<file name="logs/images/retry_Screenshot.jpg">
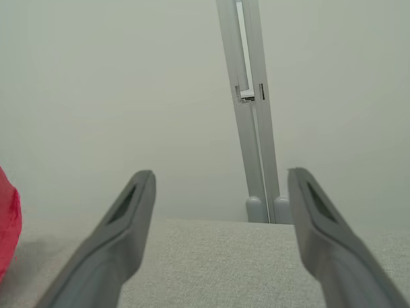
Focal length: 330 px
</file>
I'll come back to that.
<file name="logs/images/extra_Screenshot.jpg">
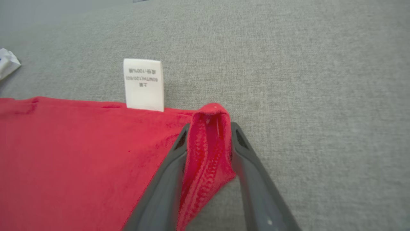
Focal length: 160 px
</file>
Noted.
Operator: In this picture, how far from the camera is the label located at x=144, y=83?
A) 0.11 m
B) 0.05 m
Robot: A
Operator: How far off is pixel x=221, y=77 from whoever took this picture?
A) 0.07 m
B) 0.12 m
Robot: B
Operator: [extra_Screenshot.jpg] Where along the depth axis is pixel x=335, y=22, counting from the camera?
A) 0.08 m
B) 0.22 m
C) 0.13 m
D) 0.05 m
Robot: C
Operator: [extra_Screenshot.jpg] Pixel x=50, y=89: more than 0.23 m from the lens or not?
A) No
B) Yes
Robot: A
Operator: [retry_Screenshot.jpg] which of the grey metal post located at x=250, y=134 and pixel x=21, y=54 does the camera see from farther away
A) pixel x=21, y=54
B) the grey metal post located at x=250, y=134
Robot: A
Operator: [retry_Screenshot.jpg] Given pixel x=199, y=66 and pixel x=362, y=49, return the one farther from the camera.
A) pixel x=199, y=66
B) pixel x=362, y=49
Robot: A
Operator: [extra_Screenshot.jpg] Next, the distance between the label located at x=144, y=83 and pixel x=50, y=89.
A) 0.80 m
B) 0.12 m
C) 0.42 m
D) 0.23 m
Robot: B
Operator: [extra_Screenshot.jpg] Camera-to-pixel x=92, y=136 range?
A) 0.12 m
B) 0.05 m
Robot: A
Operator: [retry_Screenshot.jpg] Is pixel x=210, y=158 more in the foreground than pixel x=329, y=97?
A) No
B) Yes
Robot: A
